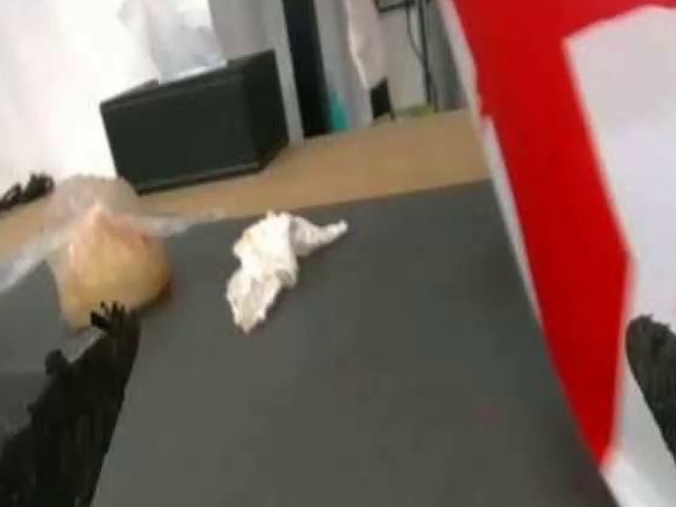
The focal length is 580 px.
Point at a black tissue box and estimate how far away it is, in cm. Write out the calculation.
Position in the image: (212, 124)
Endpoints: (111, 151), (281, 105)
Size in the image = √((281 - 111)² + (151 - 105)²) = 176 px
Physical size ≈ 22.9 cm
Depth = focal length × physical size / size in the image = 580 × 22.9 / 176 = 75.5 cm
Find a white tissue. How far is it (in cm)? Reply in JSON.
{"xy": [268, 249], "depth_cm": 42.9}
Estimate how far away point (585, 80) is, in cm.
17.0
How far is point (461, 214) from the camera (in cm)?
48.7
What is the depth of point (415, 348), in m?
0.32
